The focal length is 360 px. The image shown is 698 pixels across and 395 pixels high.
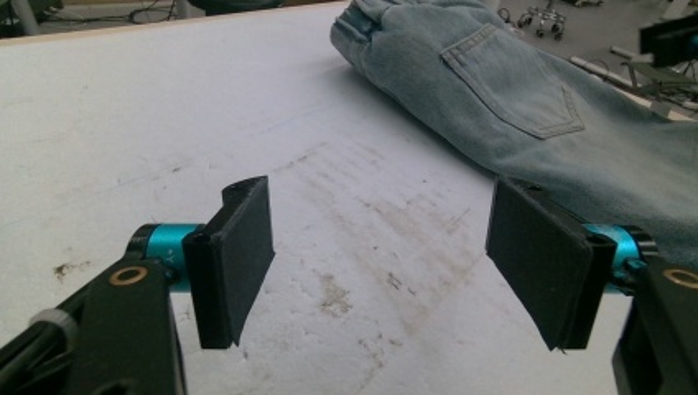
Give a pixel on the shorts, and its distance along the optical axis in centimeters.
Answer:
(511, 91), 28.3 centimeters

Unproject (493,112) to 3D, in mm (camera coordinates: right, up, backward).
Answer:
(105, 62, -260)

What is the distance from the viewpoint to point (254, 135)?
0.798ft

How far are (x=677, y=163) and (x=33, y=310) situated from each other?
0.422 m

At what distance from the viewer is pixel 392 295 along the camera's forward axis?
16.8 centimetres

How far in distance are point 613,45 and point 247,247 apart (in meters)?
3.828

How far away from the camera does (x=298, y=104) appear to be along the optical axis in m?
0.282

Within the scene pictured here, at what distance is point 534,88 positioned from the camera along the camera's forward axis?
29.7 cm

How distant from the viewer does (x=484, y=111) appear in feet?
0.846

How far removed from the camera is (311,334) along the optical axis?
0.485 ft

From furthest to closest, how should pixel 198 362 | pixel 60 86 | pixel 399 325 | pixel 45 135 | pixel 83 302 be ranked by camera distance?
pixel 60 86, pixel 45 135, pixel 399 325, pixel 198 362, pixel 83 302

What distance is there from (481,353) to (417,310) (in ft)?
0.105

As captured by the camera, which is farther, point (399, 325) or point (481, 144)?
point (481, 144)

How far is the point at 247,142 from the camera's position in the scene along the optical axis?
23.7cm

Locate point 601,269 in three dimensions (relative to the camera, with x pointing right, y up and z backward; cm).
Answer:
(5.0, -1.4, -7.0)

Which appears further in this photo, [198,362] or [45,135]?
[45,135]

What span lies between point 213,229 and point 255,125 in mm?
188

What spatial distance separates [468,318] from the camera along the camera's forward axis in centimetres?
16.5
